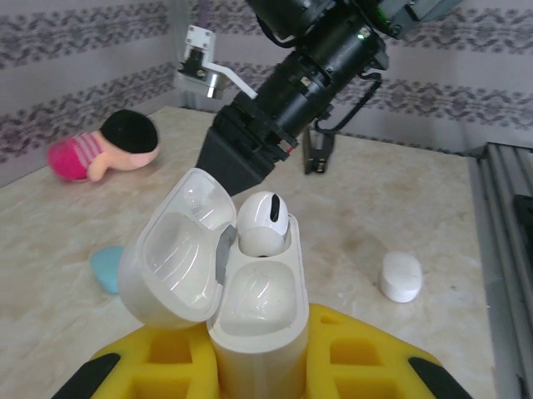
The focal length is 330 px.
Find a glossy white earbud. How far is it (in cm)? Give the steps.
Pixel: (263, 214)
Edges: (236, 224), (288, 224)
Size in pixels = 288 − 236 = 52 px
Physical size ≈ 1.5 cm
Depth = focal length × physical size ÷ size in pixels = 330 × 1.5 ÷ 52 = 9.5 cm
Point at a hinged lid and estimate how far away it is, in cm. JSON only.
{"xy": [172, 265], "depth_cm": 7.1}
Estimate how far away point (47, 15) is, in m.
0.54
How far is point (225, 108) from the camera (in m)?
0.26
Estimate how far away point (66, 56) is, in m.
0.59
